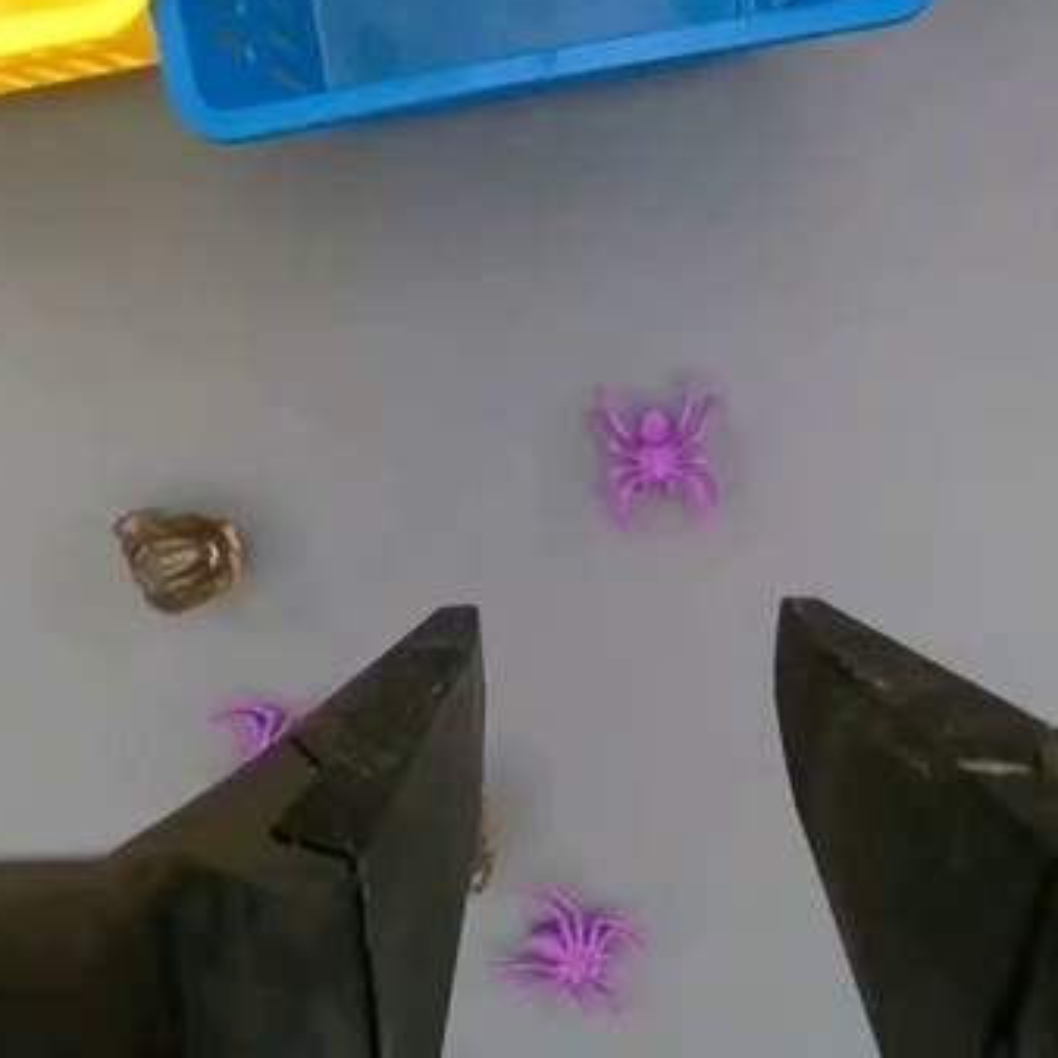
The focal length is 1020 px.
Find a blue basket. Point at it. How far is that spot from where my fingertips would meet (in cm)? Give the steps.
Where the fingertips would meet: at (624, 669), depth ≈ 10.9 cm
Blue basket: at (327, 26), depth ≈ 19.8 cm
Forward = object depth - fingertip depth = 19.8 - 10.9 = 8.9 cm
Right of the fingertips ≈ -4.9 cm
Down from the fingertips ≈ -11.0 cm
Distance = √(forward² + right² + down²) = √(8.9² + (-4.9)² + (-11.0)²) = 15.0 cm
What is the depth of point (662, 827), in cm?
21.6
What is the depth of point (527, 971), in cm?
21.8
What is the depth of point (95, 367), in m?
0.207
